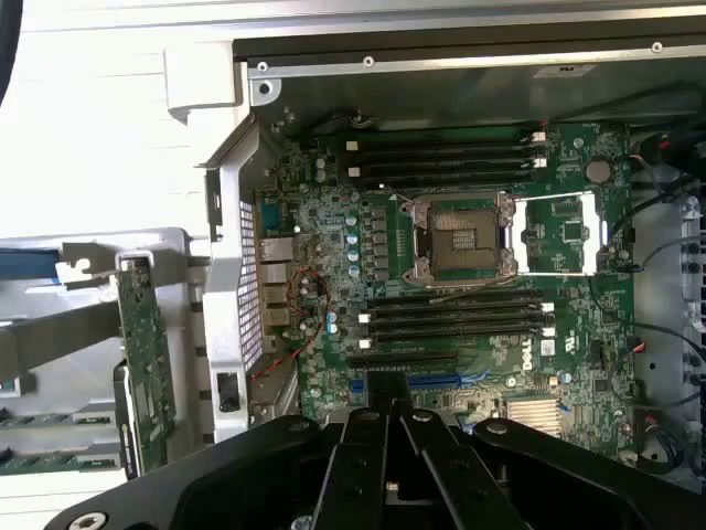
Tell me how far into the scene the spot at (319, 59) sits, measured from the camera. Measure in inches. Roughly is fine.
The camera is 8in from the spot at (319, 59).

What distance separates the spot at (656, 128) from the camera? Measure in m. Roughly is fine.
It's 0.35m away.

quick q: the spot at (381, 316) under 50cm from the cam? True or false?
True.

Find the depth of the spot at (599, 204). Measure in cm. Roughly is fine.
The camera is 35cm from the spot at (599, 204).

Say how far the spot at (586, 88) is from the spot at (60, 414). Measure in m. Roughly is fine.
Roughly 0.48m.

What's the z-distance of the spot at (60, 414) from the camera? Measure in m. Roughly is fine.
Its depth is about 0.37m.

